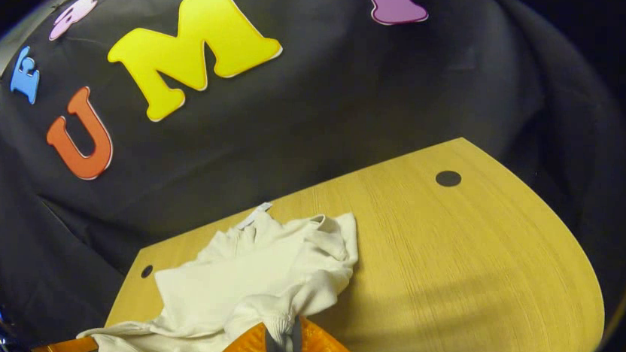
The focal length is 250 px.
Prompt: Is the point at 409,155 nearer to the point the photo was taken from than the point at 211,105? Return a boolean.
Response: False

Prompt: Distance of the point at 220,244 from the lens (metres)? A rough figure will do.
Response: 0.50

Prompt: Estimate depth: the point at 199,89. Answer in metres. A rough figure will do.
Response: 0.47

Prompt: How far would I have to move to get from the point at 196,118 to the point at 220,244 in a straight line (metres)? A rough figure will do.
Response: 0.34

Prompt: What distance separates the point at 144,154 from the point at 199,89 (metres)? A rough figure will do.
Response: 0.26

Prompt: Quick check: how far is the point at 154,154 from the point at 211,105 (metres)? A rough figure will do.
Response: 0.22

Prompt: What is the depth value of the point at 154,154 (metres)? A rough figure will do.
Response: 0.54

